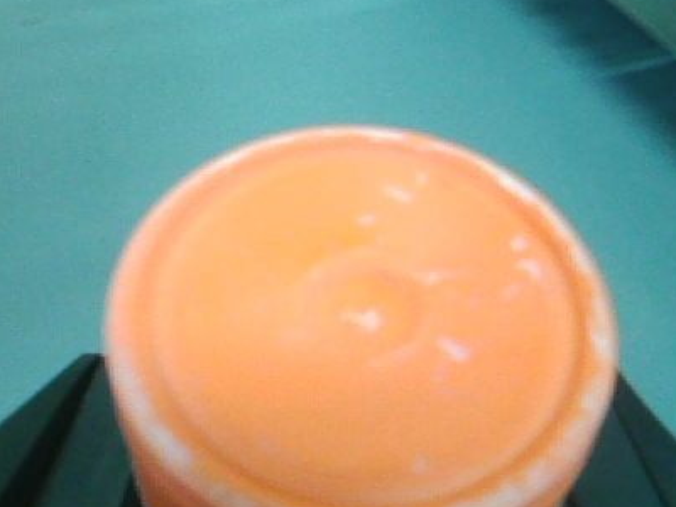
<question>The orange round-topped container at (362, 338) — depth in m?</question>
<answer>0.090 m</answer>
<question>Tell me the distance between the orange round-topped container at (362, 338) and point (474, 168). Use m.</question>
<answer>0.029 m</answer>
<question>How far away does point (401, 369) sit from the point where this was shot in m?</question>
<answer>0.088 m</answer>
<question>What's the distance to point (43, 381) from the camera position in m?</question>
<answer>1.304 m</answer>
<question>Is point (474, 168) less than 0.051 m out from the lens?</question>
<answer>No</answer>
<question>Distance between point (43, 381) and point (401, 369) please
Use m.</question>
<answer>1.312 m</answer>
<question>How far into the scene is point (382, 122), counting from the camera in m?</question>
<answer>1.830 m</answer>
